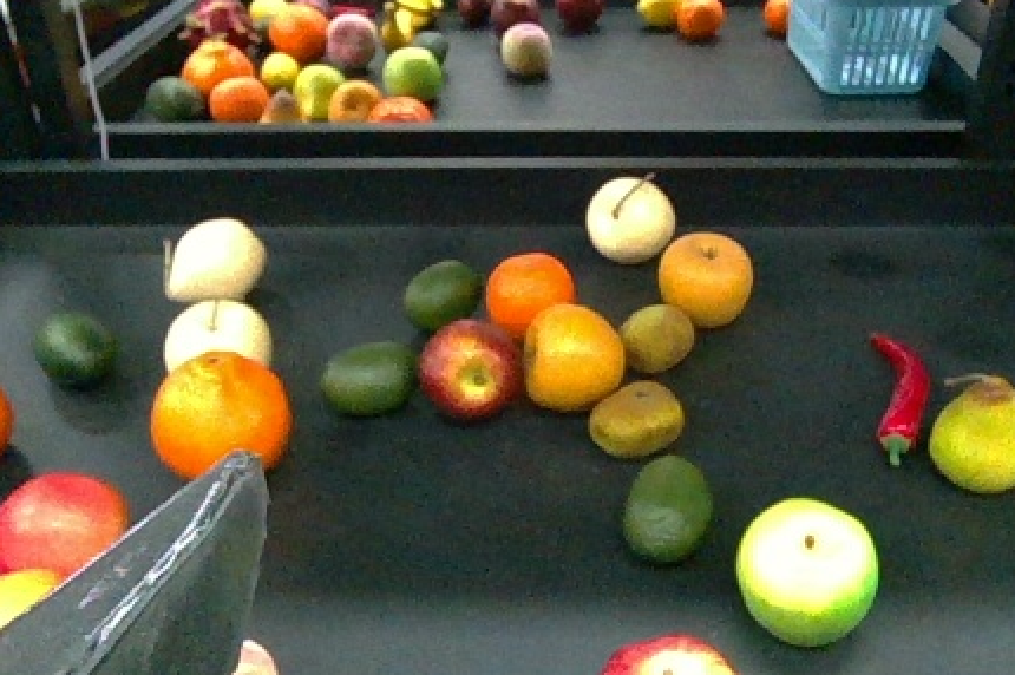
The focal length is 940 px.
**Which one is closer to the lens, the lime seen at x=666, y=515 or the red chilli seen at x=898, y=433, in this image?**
The lime, it seems.

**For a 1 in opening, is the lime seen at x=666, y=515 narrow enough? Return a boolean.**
False

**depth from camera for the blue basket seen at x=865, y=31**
The depth is 51.4 in.

